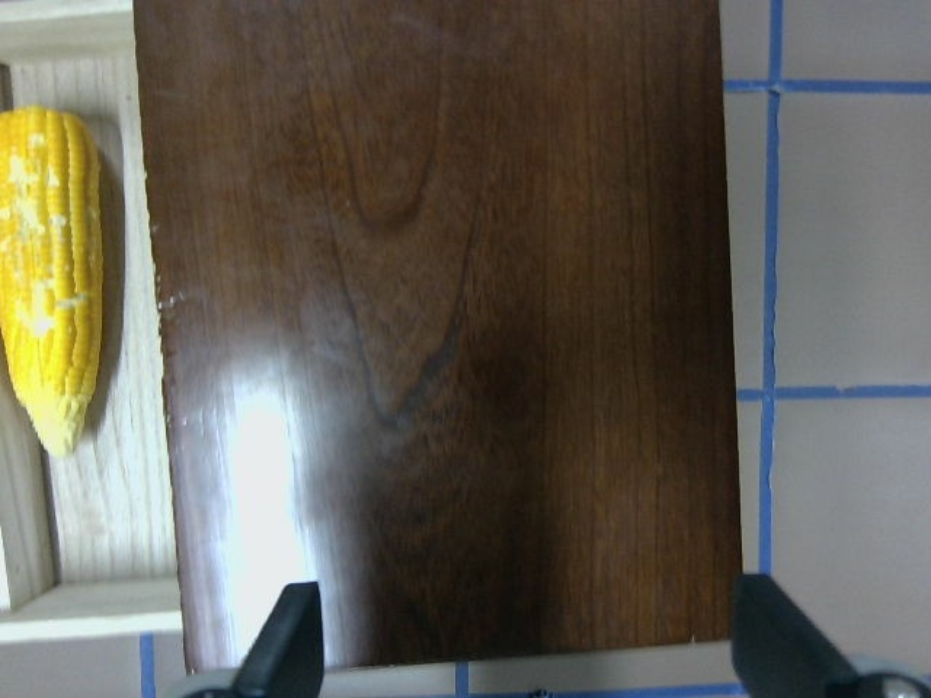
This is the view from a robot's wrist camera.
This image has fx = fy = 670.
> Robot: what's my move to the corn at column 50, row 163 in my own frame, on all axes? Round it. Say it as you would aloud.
Nine inches to the left, five inches up, seven inches forward.
